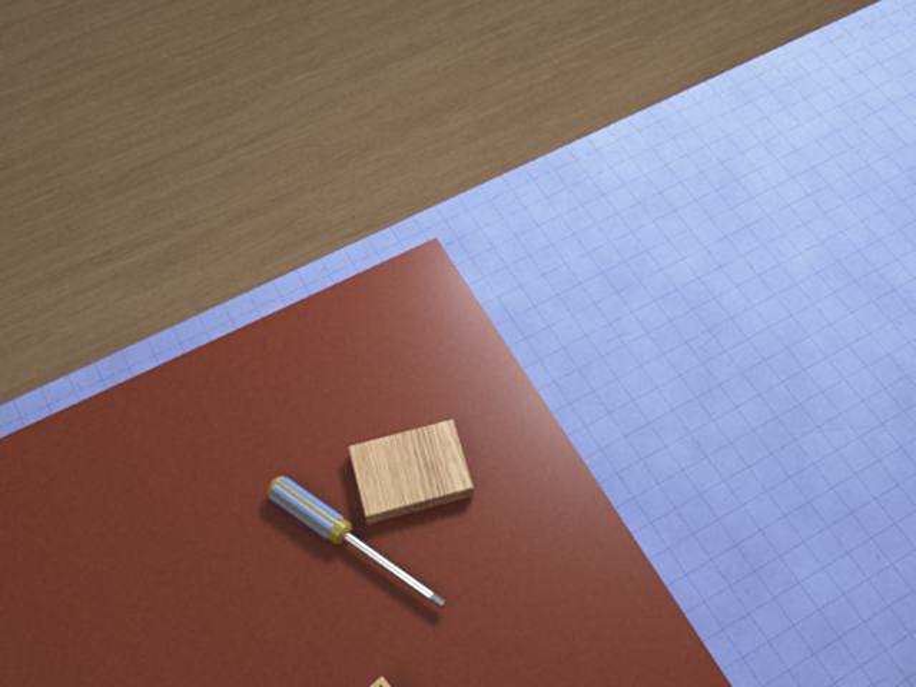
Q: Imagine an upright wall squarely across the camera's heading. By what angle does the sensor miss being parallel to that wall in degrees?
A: 61
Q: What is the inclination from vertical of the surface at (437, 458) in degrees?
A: 90
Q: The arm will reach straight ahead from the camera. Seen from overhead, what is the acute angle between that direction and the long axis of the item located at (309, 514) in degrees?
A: 54
